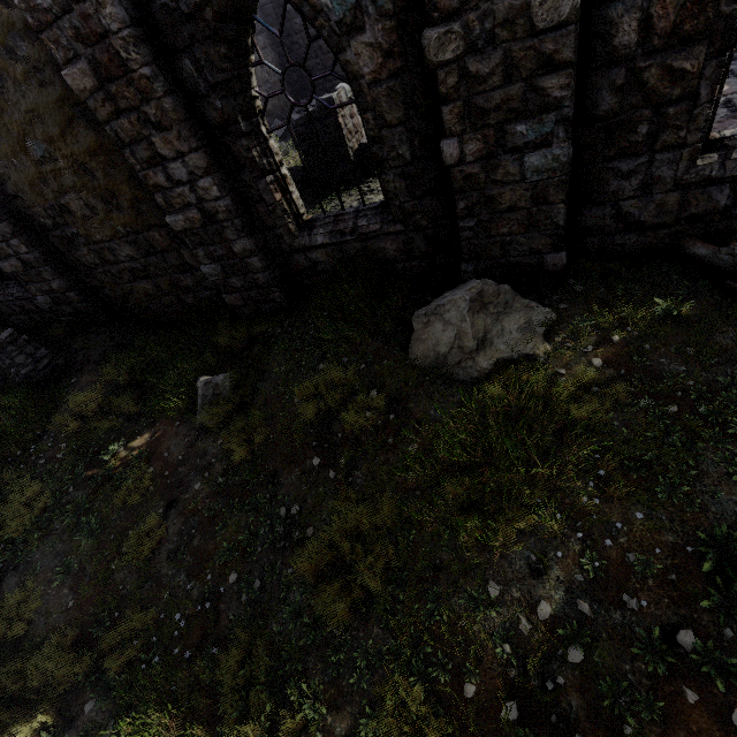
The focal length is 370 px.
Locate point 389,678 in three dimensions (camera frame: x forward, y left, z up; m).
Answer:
(3.12, -0.18, -2.63)

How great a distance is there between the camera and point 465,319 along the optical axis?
4.58 meters

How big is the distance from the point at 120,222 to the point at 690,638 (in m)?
9.35

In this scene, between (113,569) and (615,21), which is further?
(113,569)

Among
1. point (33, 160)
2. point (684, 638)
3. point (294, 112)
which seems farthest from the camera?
point (294, 112)

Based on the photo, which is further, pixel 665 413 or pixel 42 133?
pixel 42 133

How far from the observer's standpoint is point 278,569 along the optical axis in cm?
432

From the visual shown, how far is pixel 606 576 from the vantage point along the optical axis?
291cm

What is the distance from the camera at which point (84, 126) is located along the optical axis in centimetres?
562

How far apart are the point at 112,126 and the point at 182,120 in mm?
1154

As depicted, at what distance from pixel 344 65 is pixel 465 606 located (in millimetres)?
5772

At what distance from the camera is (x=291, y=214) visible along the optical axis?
6.12 meters

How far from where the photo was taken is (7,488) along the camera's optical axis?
6.25 metres

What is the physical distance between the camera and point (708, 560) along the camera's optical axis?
265cm

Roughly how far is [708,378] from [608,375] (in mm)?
835

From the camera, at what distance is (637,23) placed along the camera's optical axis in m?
3.44

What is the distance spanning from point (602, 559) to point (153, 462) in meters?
6.33

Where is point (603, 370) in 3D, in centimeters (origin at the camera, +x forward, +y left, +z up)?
(404, -258, -2)

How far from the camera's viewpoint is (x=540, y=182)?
14.2ft

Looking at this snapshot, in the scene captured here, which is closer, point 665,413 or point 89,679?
point 665,413

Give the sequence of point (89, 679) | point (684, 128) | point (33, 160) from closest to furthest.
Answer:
point (684, 128) < point (89, 679) < point (33, 160)

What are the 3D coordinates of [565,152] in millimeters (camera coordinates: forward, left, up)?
(4016, -2152, 2353)

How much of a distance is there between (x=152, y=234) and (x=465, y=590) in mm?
7634
